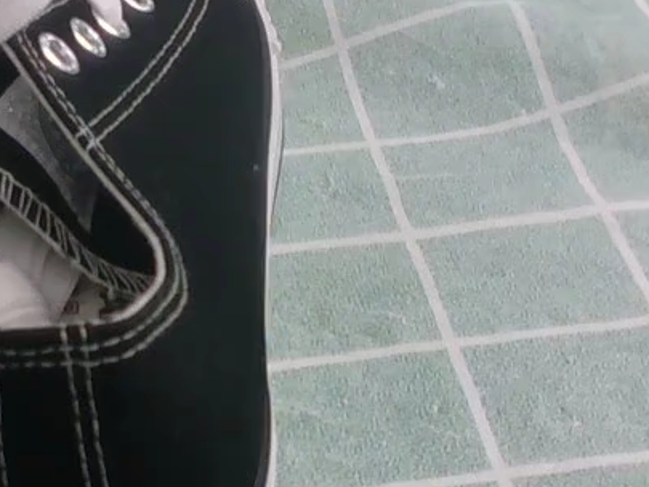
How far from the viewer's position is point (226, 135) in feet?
0.777

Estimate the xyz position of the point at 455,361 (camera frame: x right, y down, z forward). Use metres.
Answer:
(0.029, 0.026, 0.322)

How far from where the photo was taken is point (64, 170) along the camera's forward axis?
223 millimetres

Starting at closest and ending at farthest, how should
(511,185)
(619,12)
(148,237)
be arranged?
(148,237), (511,185), (619,12)

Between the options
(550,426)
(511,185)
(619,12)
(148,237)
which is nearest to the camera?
(148,237)

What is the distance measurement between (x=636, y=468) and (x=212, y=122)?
0.121 meters

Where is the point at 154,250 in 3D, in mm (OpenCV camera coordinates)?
(-24, 1, 205)

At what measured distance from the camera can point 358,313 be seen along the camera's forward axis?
335 millimetres

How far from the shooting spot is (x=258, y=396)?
237 millimetres

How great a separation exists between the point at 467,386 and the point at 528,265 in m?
0.045

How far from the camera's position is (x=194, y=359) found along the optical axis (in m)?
0.211

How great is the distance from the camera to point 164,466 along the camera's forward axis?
21.3 cm

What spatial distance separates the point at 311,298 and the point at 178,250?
12.5 cm

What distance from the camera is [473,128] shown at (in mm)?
392

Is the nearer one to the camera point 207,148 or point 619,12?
point 207,148

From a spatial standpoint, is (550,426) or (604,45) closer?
(550,426)

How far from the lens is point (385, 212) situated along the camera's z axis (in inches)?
14.37

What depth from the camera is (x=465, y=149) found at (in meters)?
0.385

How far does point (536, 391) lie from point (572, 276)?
0.041 m

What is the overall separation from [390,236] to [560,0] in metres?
0.122

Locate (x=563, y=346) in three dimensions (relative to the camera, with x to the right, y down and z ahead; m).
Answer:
(0.053, 0.023, 0.326)
